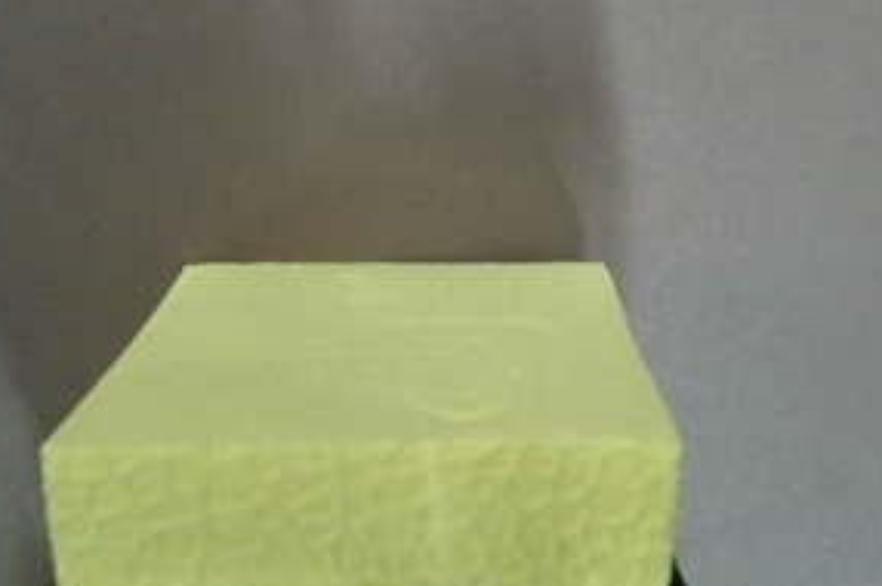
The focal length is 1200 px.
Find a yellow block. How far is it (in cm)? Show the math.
Location: (362, 498)
Opposite edges: (57, 558), (670, 558)
Apparent size = 670 - 57 = 613 px
True size ≈ 5.7 cm
Distance = focal length × true size / apparent size = 1200 × 5.7 / 613 = 11.2 cm
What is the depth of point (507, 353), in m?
0.134
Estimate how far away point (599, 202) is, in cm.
17.4
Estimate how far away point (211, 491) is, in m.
0.109
